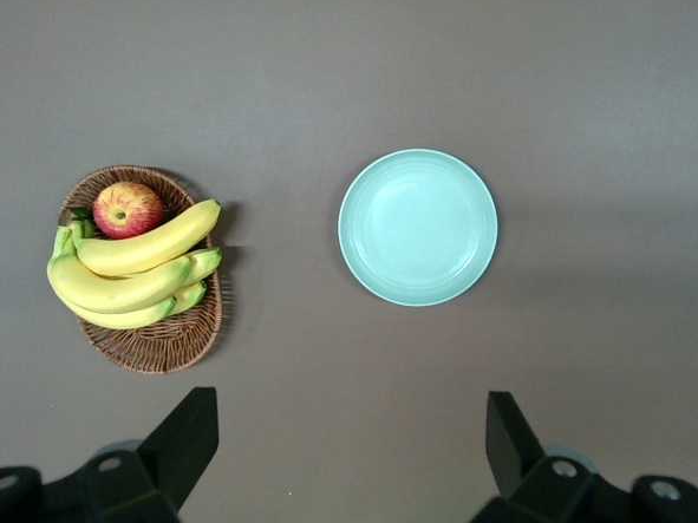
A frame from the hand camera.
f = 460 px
What direction, left or right, puts the gripper in line with the pale mint-green plate at (418, 224)? Reply in plain English.

From the hand's current position, the pale mint-green plate at (418, 224) is to the right.

Determine, in the wrist camera frame, whether the TCP must shift up or down to point straight at the pale mint-green plate at (418, 224). Reply in plain English.

To aim directly at the pale mint-green plate at (418, 224), the end effector must shift, in its own camera frame, up.

Along the tool's pointing axis, how far past the tip is the pale mint-green plate at (418, 224) (inches)? No need to be exact. Reply in plain English.

The remaining forward travel before the fingers are even with the pale mint-green plate at (418, 224) is 17 inches.

